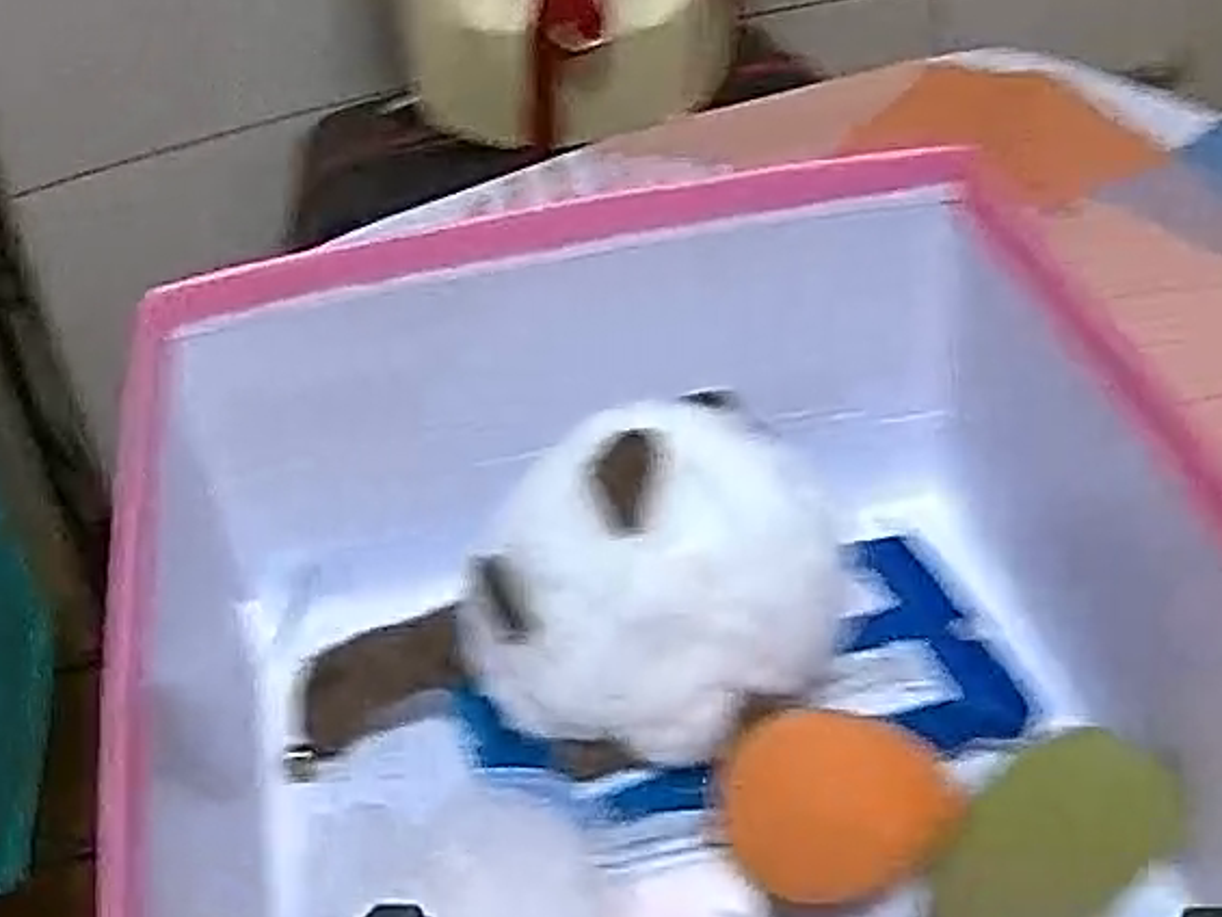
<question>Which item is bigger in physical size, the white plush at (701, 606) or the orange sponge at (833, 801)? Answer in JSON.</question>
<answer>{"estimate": "white plush"}</answer>
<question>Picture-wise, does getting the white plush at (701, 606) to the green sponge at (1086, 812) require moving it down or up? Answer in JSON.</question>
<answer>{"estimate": "down"}</answer>
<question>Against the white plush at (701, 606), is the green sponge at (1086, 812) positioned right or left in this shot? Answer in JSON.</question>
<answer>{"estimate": "right"}</answer>
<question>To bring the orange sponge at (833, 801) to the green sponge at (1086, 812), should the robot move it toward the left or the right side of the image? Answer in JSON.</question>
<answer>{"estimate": "right"}</answer>
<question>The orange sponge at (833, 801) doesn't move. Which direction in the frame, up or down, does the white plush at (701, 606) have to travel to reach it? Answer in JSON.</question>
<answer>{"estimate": "down"}</answer>
